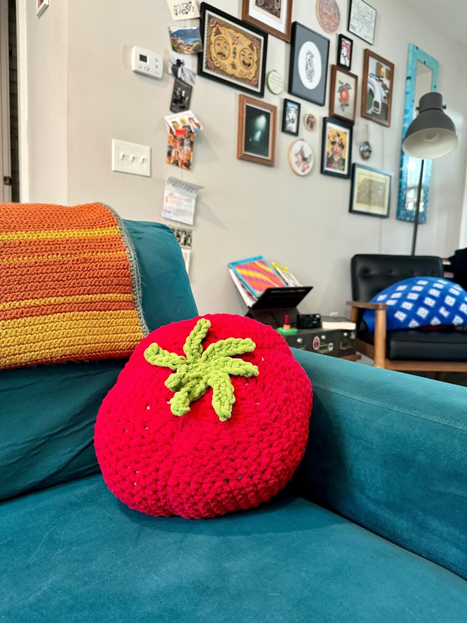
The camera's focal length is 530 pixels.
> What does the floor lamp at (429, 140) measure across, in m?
0.26
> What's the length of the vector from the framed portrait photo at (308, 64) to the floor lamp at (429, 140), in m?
0.76
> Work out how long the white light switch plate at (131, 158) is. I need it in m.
0.15
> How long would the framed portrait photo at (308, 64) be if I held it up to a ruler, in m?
0.34
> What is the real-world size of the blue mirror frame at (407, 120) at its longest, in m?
0.98
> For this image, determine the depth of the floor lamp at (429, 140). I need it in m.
2.68
